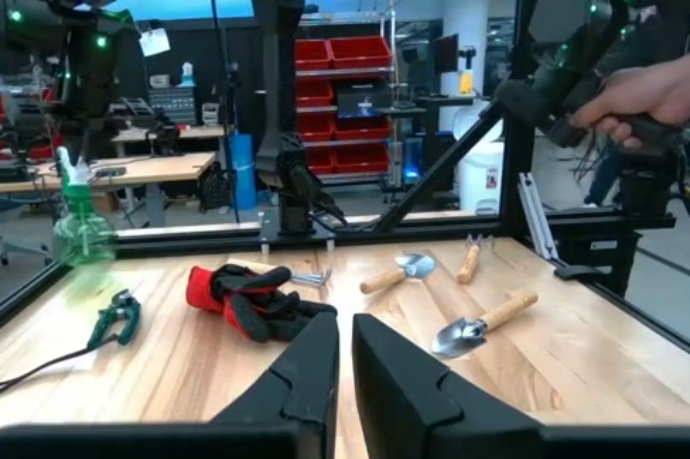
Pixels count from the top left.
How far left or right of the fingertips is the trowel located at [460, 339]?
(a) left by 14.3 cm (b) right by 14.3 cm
b
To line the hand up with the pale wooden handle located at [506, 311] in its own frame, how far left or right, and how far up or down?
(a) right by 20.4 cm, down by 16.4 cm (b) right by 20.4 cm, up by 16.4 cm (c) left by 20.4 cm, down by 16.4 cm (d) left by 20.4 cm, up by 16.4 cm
a
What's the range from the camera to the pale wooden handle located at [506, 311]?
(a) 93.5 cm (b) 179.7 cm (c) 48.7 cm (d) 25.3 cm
c
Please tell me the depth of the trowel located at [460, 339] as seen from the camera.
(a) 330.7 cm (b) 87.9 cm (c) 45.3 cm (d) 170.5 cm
c
